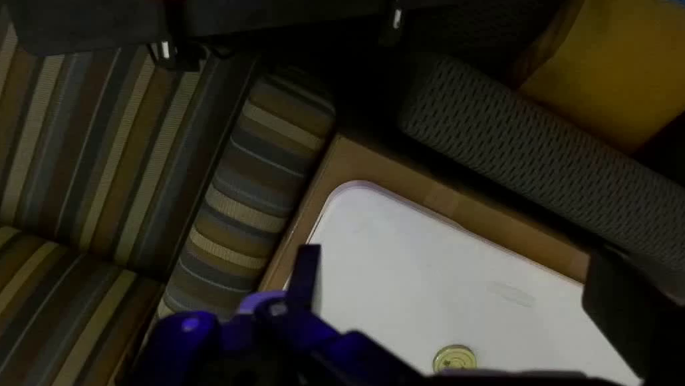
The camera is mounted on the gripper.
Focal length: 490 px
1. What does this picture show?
It shows a dim view of striped upholstered seating beside a white-topped surface with a small round yellowish object on it, with dark gripper parts at the edge.
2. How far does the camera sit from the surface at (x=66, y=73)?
approx. 85.0 cm
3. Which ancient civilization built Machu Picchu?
Machu Picchu was built by the Inca.
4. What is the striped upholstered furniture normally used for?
Sitting on.
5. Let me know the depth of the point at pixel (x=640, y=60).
approx. 69.2 cm
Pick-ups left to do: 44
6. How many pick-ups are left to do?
44 pick-ups.
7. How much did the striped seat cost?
I can't tell its price from the photo.
